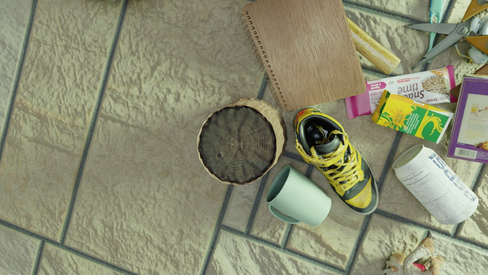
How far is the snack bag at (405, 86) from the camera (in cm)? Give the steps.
Edges: (344, 100), (455, 82)
Physical span ≈ 20.9 cm
Span in the image = √((455 - 344)² + (100 - 82)²) = 112 px
Focal length ≈ 350 px
Depth = focal length × physical span / span in the image = 350 × 20.9 / 112 = 65.3 cm
